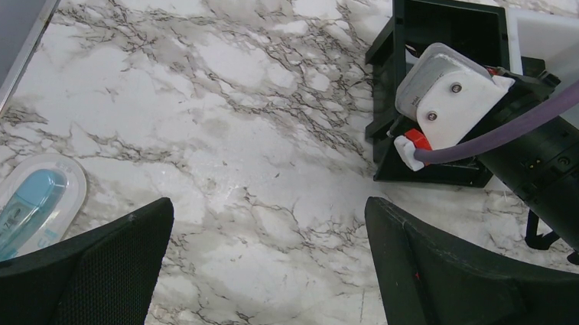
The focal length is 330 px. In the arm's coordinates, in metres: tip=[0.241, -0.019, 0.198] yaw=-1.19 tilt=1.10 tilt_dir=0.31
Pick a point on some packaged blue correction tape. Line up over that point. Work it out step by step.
Packaged blue correction tape: pixel (21, 220)
Going straight down, the gripper lands at: (250, 223)
Gap right in the image ≈ -0.201 m
Gap up in the image ≈ 0.001 m
Image right, in the arm's axes = (cos(yaw), sin(yaw)) = (cos(-1.19), sin(-1.19)) = (0.372, -0.928)
Image up, in the arm's axes = (-sin(yaw), cos(yaw)) = (0.928, 0.372)
Move = gap right · image right + gap up · image up = -0.201 · (0.372, -0.928) + 0.001 · (0.928, 0.372) = (-0.074, 0.187) m
Target = tip + move = (0.241, -0.019) + (-0.074, 0.187) = (0.167, 0.168) m
Length of the move = √((-0.074)² + 0.187²) = 0.201 m
Lined up to begin with (within 0.02 m)? 0.201 ≥ 0.02, so no
